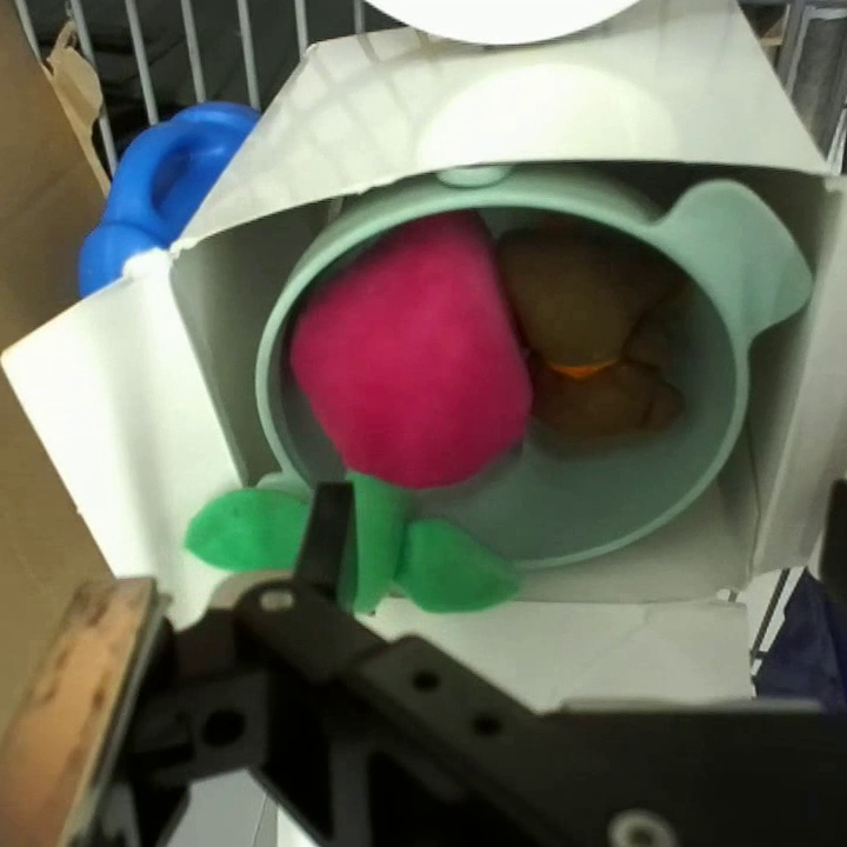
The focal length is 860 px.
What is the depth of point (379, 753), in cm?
9.2
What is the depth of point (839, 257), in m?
0.171
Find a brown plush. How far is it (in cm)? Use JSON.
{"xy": [595, 286], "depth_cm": 19.8}
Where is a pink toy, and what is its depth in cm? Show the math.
Position in the image: (407, 360)
Edge pixels: (301, 388), (513, 330)
Apparent size = √((513 - 301)² + (388 - 330)²) = 220 px
Physical size ≈ 5.2 cm
Depth = focal length × physical size / apparent size = 860 × 5.2 / 220 = 20.3 cm
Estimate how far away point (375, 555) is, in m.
0.218
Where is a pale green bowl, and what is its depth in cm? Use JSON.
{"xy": [553, 507], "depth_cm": 24.2}
